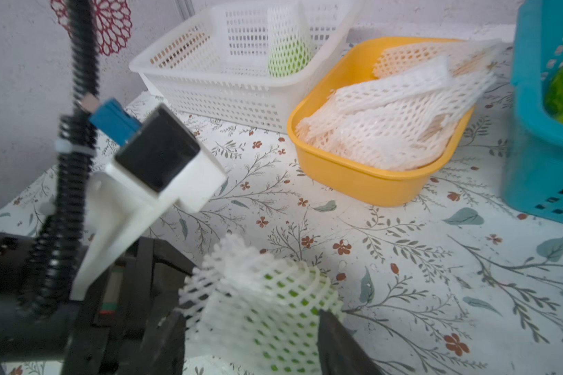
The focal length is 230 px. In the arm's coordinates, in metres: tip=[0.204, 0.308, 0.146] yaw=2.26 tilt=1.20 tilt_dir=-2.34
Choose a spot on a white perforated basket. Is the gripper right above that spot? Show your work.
White perforated basket: pixel (225, 92)
Going straight down, the gripper lands at: (295, 368)
Error right in the picture ≈ -0.054 m
Error up in the picture ≈ 0.299 m
Picture right, in the arm's axes = (cos(yaw), sin(yaw)) = (cos(2.26), sin(2.26)) = (-0.636, 0.772)
Picture up, in the arm's axes = (-sin(yaw), cos(yaw)) = (-0.772, -0.636)
Move = error right × picture right + error up × picture up = -0.054 × (-0.636, 0.772) + 0.299 × (-0.772, -0.636) = (-0.196, -0.232) m
Goal = tip + move = (0.204, 0.308) + (-0.196, -0.232) = (0.008, 0.076) m
Distance to move = √((-0.196)² + (-0.232)²) = 0.304 m
Lined up (within 0.02 m)? 0.304 ≥ 0.02, so no
